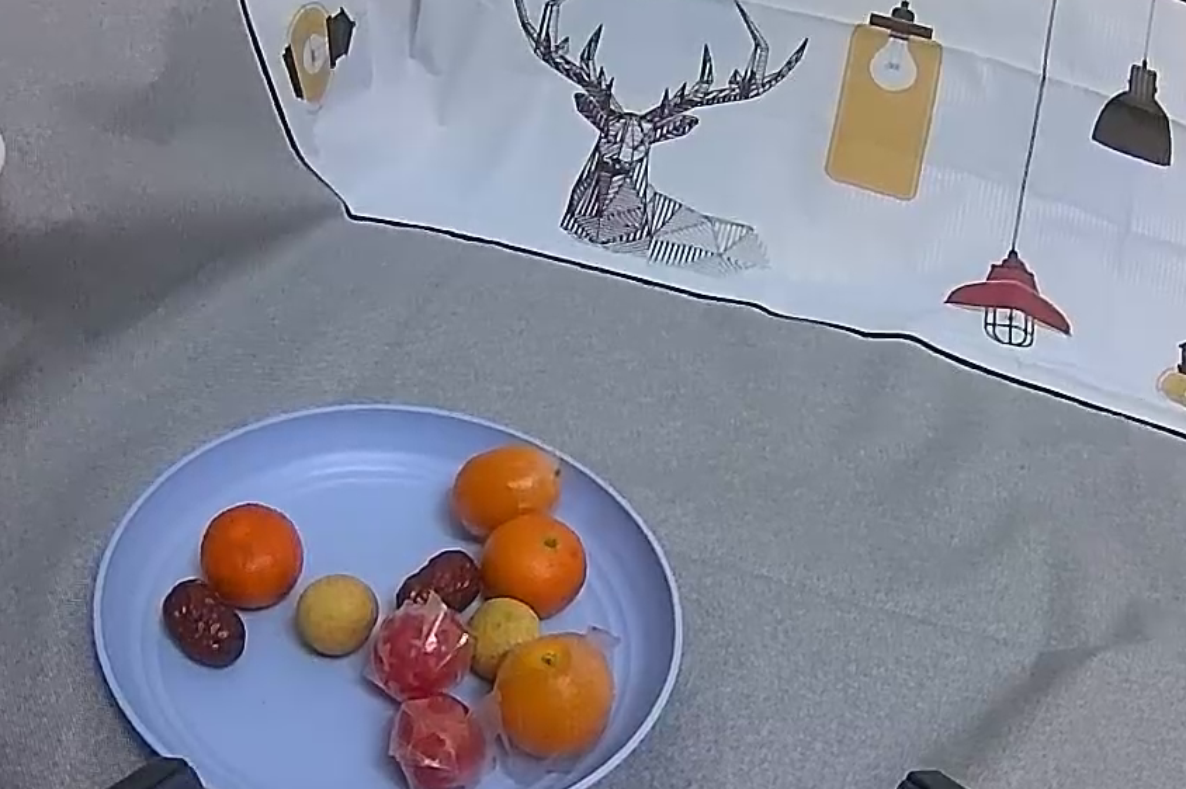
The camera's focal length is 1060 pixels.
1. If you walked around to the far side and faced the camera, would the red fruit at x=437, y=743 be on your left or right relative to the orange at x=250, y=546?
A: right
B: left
B
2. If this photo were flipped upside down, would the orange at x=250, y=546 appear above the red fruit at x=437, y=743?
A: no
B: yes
A
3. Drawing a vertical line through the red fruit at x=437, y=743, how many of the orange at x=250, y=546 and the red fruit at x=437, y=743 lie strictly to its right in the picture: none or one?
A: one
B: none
B
